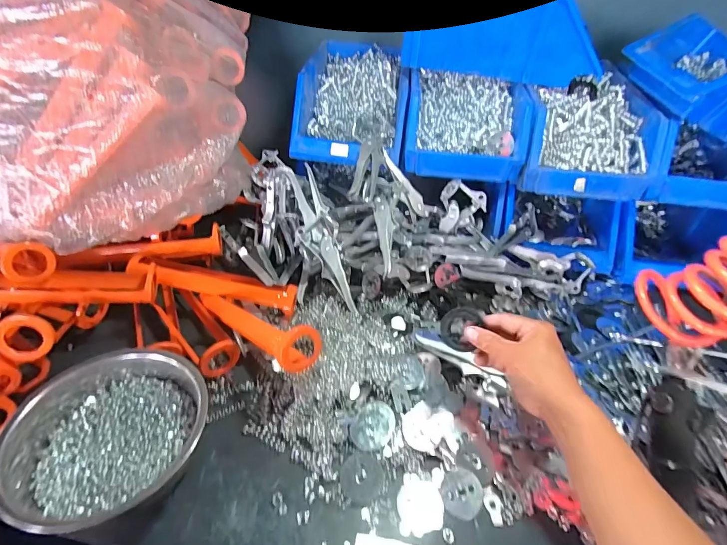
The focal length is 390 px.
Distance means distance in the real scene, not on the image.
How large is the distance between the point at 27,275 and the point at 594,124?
33.80 inches

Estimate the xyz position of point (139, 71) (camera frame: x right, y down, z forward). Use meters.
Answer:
(-0.273, -0.245, 0.479)

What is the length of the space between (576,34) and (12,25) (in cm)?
76.0

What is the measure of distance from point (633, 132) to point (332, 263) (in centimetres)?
53.8

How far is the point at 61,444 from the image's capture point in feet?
1.376

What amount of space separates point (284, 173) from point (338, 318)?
268 millimetres

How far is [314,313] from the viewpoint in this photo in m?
0.593

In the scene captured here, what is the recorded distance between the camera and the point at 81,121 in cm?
47.8

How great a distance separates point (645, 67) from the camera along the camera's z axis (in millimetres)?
595

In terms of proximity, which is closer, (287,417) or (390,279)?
(287,417)

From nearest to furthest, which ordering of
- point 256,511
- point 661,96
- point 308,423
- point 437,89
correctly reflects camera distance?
point 256,511
point 308,423
point 661,96
point 437,89

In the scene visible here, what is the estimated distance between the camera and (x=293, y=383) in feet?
1.628

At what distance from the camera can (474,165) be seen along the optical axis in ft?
2.220

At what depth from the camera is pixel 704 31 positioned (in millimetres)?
614

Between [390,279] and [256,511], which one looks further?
[390,279]

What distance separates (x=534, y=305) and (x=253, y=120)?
77.4 centimetres

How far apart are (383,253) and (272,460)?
1.039ft

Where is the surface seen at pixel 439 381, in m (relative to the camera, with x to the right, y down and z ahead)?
(0.098, 0.140, 0.506)

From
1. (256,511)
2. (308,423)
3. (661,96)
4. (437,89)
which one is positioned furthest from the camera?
(437,89)

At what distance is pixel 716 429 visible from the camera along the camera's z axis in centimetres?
49.4

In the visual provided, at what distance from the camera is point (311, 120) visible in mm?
769

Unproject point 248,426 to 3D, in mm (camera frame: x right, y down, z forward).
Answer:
(-136, 184, 468)

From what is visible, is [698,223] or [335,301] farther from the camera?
[698,223]
